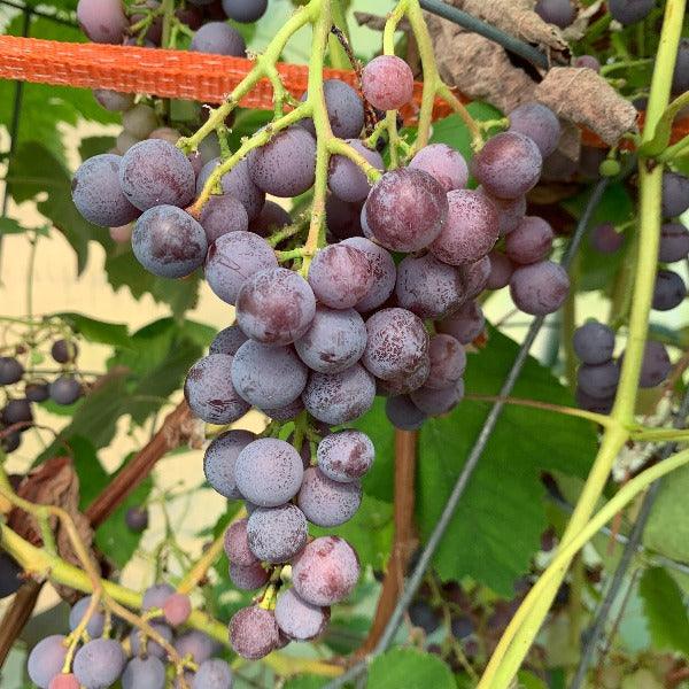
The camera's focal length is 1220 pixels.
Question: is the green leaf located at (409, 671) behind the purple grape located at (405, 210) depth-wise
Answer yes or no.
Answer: Yes.

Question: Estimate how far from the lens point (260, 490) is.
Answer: 32.2 centimetres.

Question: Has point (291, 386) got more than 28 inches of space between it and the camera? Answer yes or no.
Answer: No.

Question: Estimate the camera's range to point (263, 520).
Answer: 33.0 centimetres.

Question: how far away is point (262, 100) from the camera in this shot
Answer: 39.8 centimetres.

